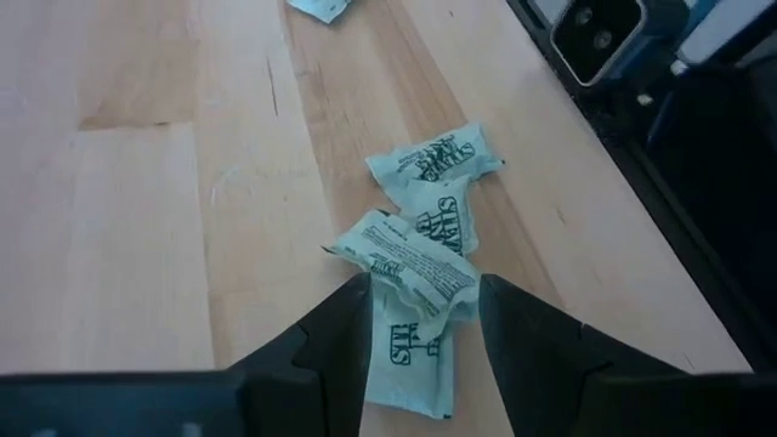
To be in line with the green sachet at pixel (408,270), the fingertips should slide 0.5 cm to the left.
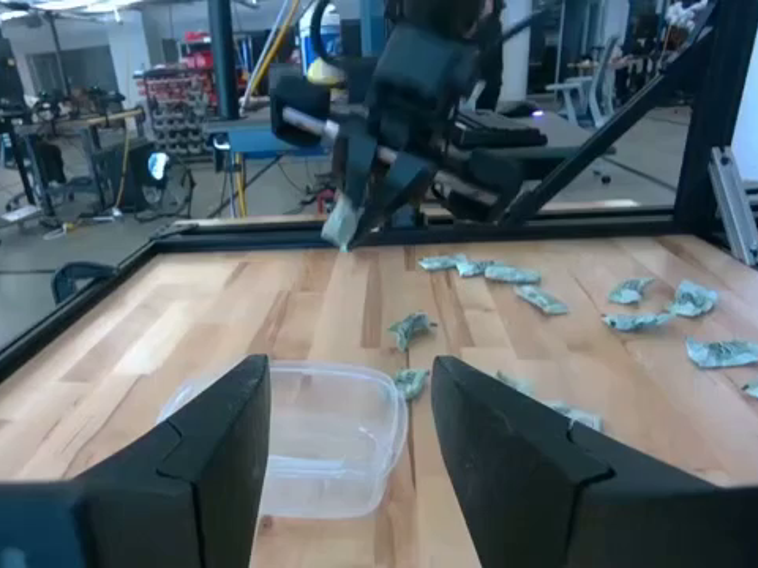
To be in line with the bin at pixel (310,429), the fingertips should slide 0.8 cm to the left.
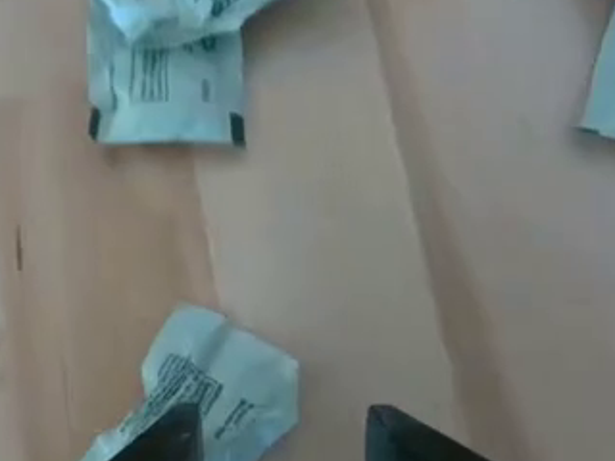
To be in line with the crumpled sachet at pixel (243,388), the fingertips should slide 0.8 cm to the left.
